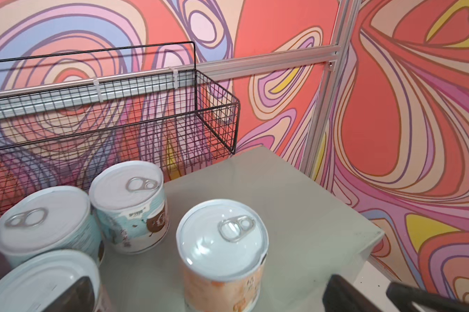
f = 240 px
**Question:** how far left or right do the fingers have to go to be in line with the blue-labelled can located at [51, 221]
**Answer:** left 14.0 centimeters

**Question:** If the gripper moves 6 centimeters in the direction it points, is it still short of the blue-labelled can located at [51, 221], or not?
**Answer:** yes

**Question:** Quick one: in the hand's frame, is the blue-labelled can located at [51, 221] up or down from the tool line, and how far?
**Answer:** down 5.6 centimeters

